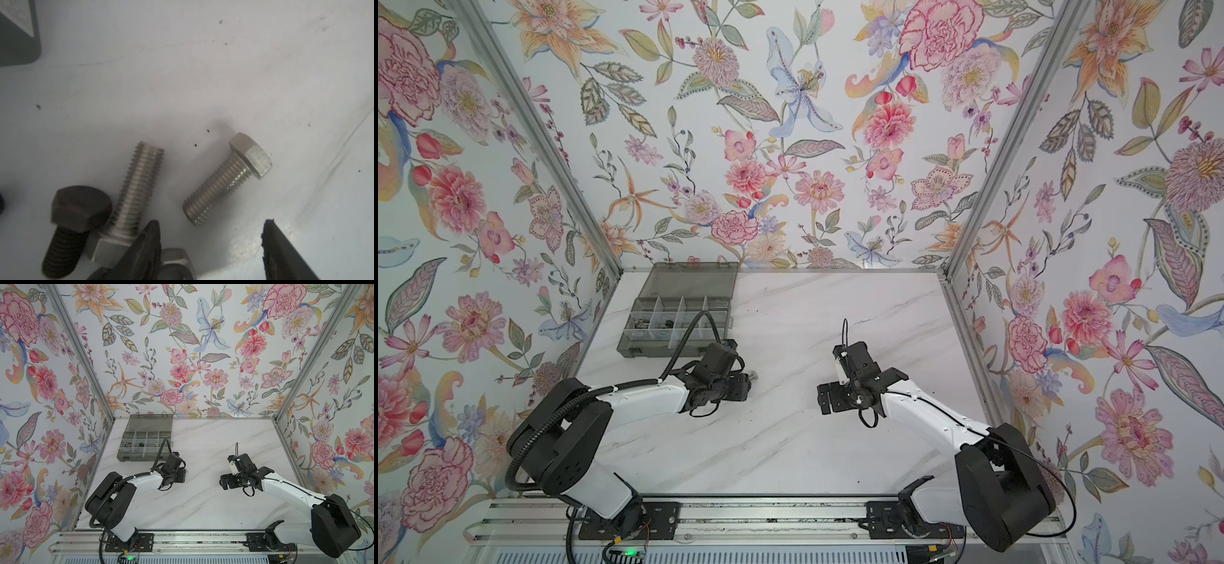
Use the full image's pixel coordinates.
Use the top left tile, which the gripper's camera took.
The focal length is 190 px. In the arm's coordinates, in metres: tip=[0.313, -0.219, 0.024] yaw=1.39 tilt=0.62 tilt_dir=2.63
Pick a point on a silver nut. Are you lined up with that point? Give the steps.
Silver nut: pixel (174, 271)
Spot straight below the gripper: (203, 220)
Error right in the image: about -0.016 m
Error up in the image: about -0.018 m
Image right, in the arm's axes = (cos(yaw), sin(yaw)) = (cos(1.39), sin(1.39)) = (0.180, 0.984)
Image up, in the arm's axes = (-sin(yaw), cos(yaw)) = (-0.984, 0.180)
Move = error right * image right + error up * image up = -0.016 * (0.180, 0.984) + (-0.018) * (-0.984, 0.180) = (0.015, -0.019) m
Goal = tip + move = (0.313, -0.219) + (0.015, -0.019) = (0.328, -0.238) m
Length of the move = sqrt(0.015^2 + (-0.019)^2) = 0.024 m
Lined up (within 0.02 m)? 0.024 >= 0.02, so no
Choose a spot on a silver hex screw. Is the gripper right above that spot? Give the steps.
Silver hex screw: pixel (227, 178)
Spot straight below the gripper: (203, 220)
Error right in the image: about 0.009 m
Error up in the image: about 0.024 m
Image right, in the arm's axes = (cos(yaw), sin(yaw)) = (cos(1.39), sin(1.39)) = (0.180, 0.984)
Image up, in the arm's axes = (-sin(yaw), cos(yaw)) = (-0.984, 0.180)
Move = error right * image right + error up * image up = 0.009 * (0.180, 0.984) + 0.024 * (-0.984, 0.180) = (-0.022, 0.013) m
Goal = tip + move = (0.313, -0.219) + (-0.022, 0.013) = (0.291, -0.206) m
Length of the move = sqrt((-0.022)^2 + 0.013^2) = 0.026 m
Lined up (within 0.02 m)? 0.026 >= 0.02, so no
